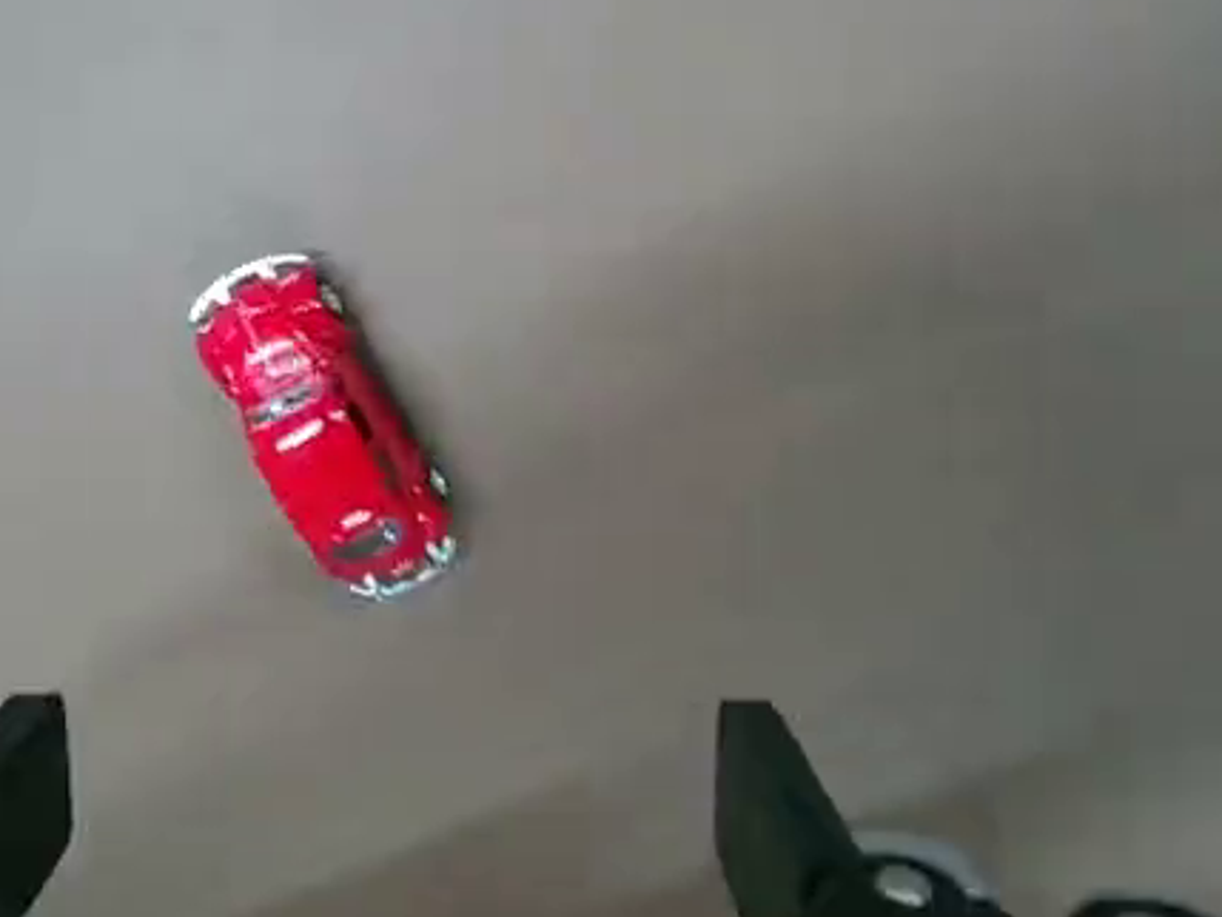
1. So how long's the red toy car seen at (x=334, y=454) in cm?
roughly 11.6 cm
2. Ignore everything else; how wide is the red toy car seen at (x=334, y=454) in cm?
roughly 4.5 cm
